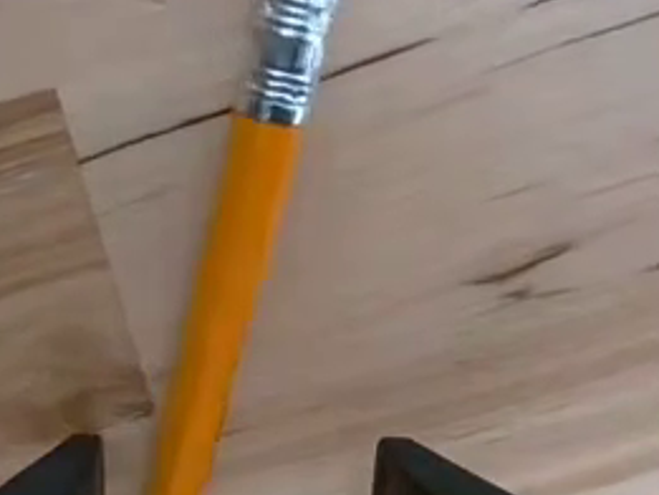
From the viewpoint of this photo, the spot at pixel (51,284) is 8.8 cm away.
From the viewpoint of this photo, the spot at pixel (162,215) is 8.8 cm away.
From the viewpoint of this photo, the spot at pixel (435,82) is 9.2 cm away.
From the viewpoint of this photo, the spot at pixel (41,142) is 8.1 cm away.
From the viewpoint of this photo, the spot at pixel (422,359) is 10.8 cm away.
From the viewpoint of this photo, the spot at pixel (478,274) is 10.5 cm away.
